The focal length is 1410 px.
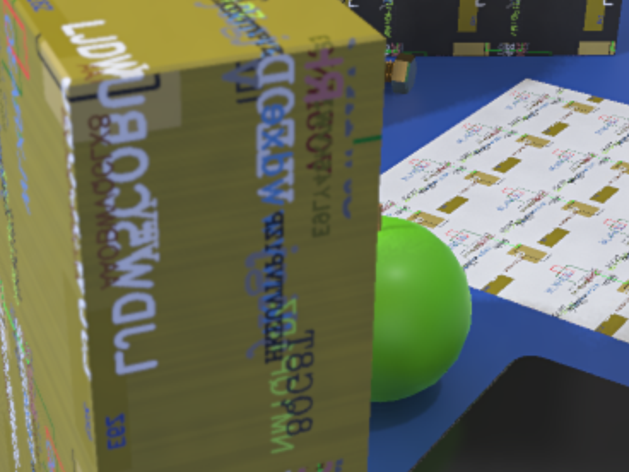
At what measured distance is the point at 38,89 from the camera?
0.249 meters

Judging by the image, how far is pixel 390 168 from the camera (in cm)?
68.6

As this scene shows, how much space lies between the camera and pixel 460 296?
19.57 inches

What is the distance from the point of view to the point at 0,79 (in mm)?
288

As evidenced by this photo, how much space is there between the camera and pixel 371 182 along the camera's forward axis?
25.6 centimetres

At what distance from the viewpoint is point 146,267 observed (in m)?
0.246

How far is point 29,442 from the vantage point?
0.347 metres

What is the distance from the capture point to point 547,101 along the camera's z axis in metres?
0.757

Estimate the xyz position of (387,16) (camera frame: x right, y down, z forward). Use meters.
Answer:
(0.041, -0.123, 0.797)

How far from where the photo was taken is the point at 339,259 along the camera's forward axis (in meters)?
0.262
